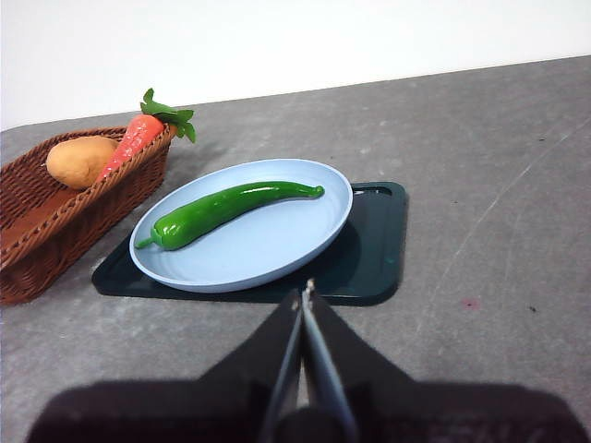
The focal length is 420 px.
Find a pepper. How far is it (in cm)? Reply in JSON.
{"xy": [227, 210], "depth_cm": 39.3}
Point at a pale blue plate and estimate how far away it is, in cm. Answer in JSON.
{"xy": [276, 268], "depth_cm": 29.6}
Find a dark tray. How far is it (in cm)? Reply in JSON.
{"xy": [368, 248], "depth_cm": 33.7}
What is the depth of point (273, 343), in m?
0.093
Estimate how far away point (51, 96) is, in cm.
83.9
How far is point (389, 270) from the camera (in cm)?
30.4
